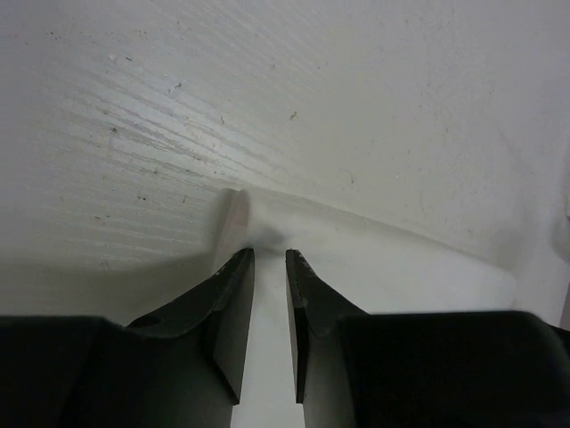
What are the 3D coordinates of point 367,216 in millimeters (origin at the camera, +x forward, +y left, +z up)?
(208, -53, 2)

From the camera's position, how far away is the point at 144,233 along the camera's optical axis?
0.126 meters

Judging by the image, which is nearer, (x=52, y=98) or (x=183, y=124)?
(x=52, y=98)

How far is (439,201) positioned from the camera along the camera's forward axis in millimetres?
262

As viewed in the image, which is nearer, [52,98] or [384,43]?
[52,98]

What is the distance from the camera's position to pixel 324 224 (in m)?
0.185

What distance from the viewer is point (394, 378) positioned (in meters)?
0.031

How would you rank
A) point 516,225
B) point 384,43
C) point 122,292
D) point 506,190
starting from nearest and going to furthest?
1. point 122,292
2. point 384,43
3. point 506,190
4. point 516,225

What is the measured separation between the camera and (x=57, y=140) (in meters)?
0.105

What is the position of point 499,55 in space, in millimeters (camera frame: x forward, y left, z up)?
(290, -187, 138)

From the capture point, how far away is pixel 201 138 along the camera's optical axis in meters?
0.135

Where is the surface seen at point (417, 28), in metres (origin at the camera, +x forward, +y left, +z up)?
(0.211, -0.085, 0.117)

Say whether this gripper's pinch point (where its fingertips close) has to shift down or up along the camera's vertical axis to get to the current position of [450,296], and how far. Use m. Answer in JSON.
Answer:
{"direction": "down", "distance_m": 0.051}

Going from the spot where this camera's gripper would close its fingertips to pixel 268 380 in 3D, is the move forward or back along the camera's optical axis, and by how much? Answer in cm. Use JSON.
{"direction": "forward", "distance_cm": 2.9}

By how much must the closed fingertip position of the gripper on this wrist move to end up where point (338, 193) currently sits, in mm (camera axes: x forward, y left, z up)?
(40, -38, 31)

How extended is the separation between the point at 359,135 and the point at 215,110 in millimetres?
90

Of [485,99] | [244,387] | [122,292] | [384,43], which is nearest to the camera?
[122,292]

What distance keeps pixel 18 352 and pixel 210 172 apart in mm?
112

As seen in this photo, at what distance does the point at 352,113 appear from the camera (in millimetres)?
186

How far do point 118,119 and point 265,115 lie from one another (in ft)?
0.201

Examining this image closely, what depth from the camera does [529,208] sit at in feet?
1.328

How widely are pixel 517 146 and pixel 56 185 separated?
39.9cm

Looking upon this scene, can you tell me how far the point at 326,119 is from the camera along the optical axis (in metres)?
0.175

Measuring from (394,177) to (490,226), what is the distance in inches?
7.02

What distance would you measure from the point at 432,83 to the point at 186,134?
181 mm

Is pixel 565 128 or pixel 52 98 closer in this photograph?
pixel 52 98

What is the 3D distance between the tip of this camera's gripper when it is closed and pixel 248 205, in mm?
24
